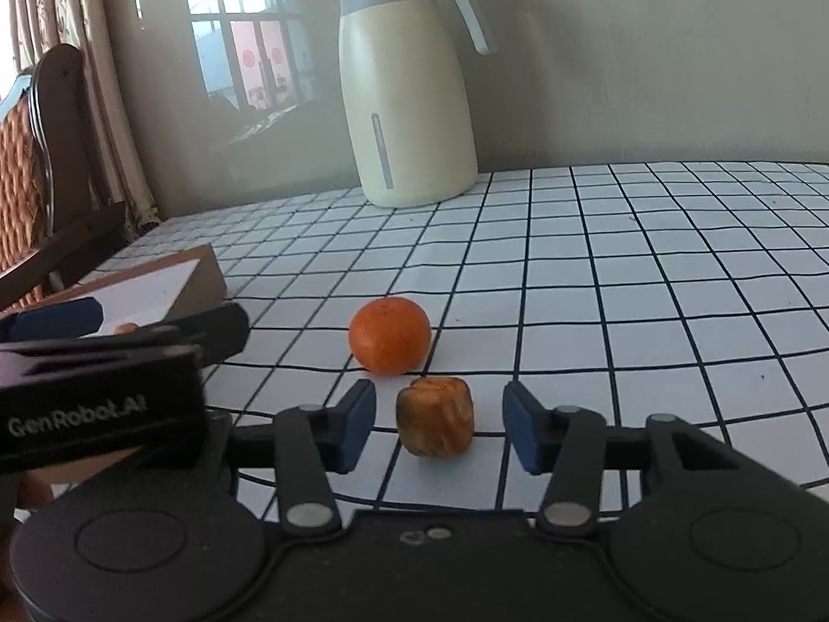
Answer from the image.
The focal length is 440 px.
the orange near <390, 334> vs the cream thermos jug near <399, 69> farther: cream thermos jug
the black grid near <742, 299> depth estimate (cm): 22
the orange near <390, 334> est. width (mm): 42
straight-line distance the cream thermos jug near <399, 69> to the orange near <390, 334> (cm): 29
